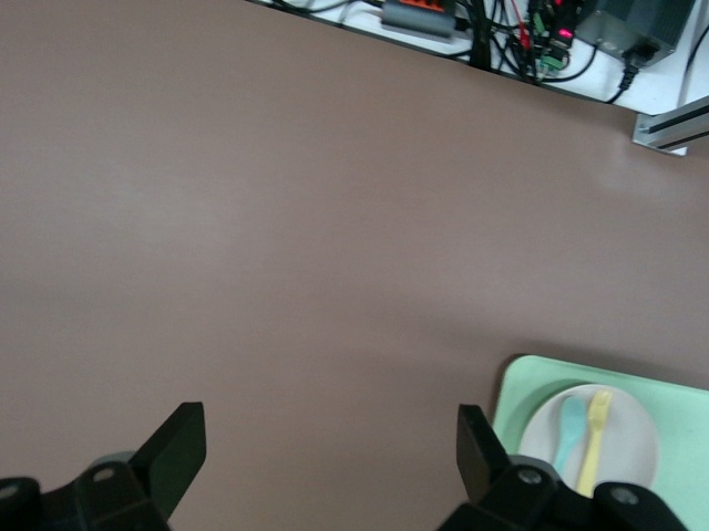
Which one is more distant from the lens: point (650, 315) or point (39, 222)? point (650, 315)
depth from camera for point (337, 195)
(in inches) approximately 22 in
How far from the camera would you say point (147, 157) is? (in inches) approximately 20 in
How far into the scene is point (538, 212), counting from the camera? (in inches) approximately 23 in
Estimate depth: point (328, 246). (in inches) approximately 21 in
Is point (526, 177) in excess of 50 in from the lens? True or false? false
